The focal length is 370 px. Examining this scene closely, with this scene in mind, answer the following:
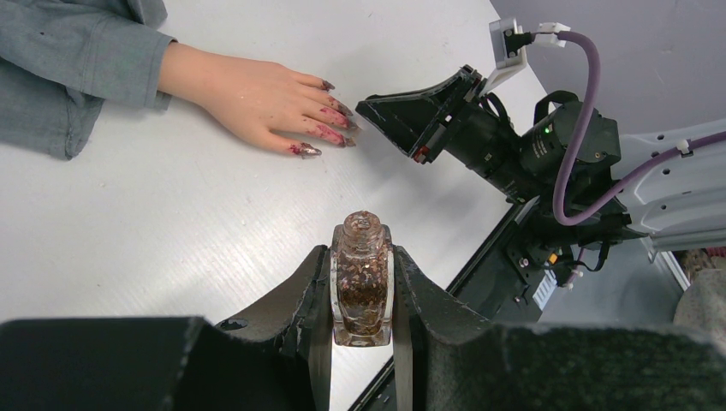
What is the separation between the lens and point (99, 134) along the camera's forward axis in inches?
12.52

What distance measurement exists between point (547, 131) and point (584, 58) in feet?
1.459

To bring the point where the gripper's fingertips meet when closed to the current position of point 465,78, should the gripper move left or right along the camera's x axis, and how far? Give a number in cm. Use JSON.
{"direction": "right", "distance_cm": 9.2}

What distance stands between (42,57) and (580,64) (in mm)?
744

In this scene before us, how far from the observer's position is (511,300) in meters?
0.522

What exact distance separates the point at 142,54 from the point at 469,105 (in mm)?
279

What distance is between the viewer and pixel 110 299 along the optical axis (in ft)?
0.974

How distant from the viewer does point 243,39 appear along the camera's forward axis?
40.6cm

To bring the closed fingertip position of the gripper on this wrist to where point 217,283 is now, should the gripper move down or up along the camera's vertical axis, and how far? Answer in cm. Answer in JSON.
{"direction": "down", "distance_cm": 5.0}

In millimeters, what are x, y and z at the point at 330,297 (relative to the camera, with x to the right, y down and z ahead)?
(-11, 27, 113)

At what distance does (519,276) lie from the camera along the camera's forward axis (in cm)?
54.1

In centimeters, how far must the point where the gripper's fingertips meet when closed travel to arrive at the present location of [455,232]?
37.2

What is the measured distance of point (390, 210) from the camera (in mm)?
456

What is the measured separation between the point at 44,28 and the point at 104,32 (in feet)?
0.115

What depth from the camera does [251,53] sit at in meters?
0.406

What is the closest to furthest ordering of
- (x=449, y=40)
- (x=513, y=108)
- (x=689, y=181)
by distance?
(x=689, y=181) → (x=449, y=40) → (x=513, y=108)

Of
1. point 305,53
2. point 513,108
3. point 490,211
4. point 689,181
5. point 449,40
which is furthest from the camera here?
point 513,108

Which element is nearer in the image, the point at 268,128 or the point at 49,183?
the point at 49,183

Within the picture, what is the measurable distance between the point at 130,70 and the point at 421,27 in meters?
0.412

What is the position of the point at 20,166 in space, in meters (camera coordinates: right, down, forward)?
(-0.271, -0.033, 0.287)

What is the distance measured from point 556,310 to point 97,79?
0.634m

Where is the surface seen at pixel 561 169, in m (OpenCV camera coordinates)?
(0.173, -0.035, 0.330)

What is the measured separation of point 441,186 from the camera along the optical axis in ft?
1.665

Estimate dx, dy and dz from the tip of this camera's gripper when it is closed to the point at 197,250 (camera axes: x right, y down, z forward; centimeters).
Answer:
(-15.4, 1.9, 18.8)

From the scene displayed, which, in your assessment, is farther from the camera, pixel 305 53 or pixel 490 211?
pixel 490 211

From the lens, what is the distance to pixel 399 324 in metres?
0.104

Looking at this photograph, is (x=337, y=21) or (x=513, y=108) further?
(x=513, y=108)
